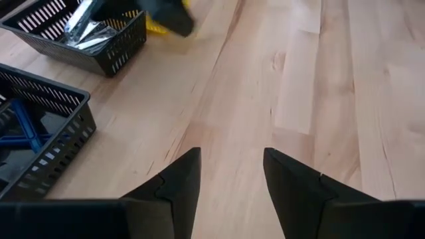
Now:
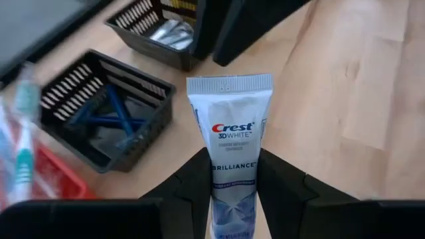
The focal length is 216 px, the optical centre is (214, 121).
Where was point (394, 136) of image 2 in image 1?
[319, 120]
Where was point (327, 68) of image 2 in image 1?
[255, 61]
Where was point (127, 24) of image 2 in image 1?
[33, 27]
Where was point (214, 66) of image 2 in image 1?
[142, 68]
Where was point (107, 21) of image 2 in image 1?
[4, 24]
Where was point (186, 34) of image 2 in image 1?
[106, 38]
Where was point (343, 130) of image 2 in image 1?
[274, 120]
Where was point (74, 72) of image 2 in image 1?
out of view
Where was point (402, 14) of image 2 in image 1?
[316, 8]
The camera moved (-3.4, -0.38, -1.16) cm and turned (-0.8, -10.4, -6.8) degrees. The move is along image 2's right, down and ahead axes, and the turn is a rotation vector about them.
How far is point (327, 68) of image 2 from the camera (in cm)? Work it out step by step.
Match in image 1: (255, 61)
Lens distortion: small
Corrected for the turn = (255, 61) rotated by (0.8, 10.4, 6.8) degrees = (305, 62)
Parallax in x = 305 - 327 = -22 px
Pixels from centre = 305 - 214 = 91 px
Depth = (focal length × move right - pixels from centre × move ahead) / parallax = (216 × (-3.4) - 91 × (-1.16)) / (-22) = (-734.4 - (-105.56)) / (-22) = -628.84 / (-22) = 28.6 cm
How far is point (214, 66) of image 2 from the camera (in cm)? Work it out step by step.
Match in image 1: (142, 68)
Lens distortion: small
Corrected for the turn = (142, 68) rotated by (0.8, 10.4, 6.8) degrees = (190, 61)
Parallax in x = 190 - 214 = -24 px
Pixels from centre = 190 - 214 = -24 px
Depth = (focal length × move right - pixels from centre × move ahead) / parallax = (216 × (-3.4) - (-24) × (-1.16)) / (-24) = (-734.4 - 27.84) / (-24) = -762.24 / (-24) = 31.8 cm
